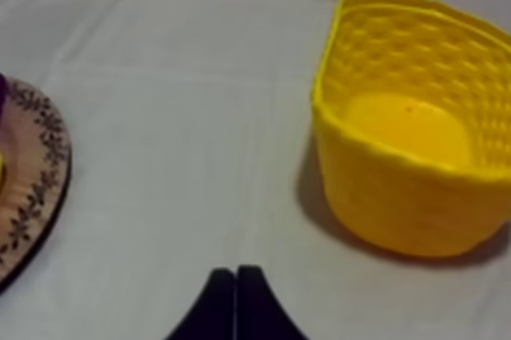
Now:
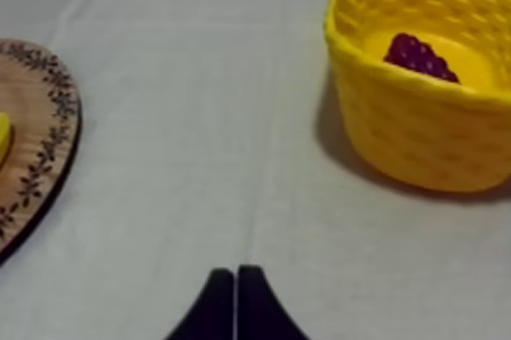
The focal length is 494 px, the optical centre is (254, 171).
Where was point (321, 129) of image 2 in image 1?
[302, 189]
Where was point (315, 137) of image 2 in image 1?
[295, 197]
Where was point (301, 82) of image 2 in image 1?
[285, 142]
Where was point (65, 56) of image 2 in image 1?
[57, 99]
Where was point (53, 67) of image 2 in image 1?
[45, 110]
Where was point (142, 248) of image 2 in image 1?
[126, 297]
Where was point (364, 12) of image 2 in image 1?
[350, 74]
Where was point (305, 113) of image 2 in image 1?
[287, 173]
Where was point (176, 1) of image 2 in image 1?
[168, 51]
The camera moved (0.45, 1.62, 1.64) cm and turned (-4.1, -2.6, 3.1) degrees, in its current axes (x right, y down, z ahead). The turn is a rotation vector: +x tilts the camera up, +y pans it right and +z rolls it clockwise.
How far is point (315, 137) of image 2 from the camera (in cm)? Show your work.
Match in image 1: (295, 197)
Lens distortion: small
Without the rotation = (295, 197) rotated by (4.1, 2.6, -3.1) degrees = (318, 159)
Shift in y = 159 - 137 = 22 px
Pixels from centre = 159 - 171 = -12 px
Depth = (focal length * move down - pixels from centre * move ahead) / shift = (494 * 1.62 - (-12) * 1.64) / 22 = (800.28 - (-19.68)) / 22 = 819.96 / 22 = 37.3 cm
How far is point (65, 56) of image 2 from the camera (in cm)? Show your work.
Match in image 1: (57, 99)
Lens distortion: too large to triangulate
Estimated depth: about 43.8 cm
